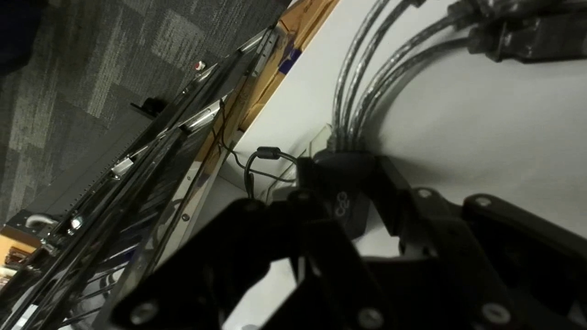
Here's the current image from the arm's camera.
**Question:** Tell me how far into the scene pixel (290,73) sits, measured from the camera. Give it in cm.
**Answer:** ~47.3 centimeters

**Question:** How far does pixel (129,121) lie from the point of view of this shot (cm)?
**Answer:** ~147.0 centimeters

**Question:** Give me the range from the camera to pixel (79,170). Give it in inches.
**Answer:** ~45.3 inches

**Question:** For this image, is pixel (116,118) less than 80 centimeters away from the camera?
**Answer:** nope

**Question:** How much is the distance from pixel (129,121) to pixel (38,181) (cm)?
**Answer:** ~105.9 centimeters

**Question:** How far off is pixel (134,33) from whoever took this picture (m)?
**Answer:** ~1.511 meters

